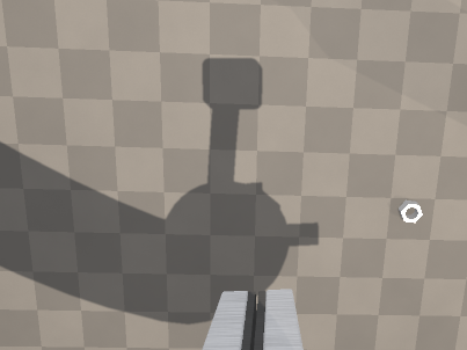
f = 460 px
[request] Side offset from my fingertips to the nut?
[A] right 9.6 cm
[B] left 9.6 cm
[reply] [A]
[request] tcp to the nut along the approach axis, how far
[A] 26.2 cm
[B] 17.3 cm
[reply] [B]
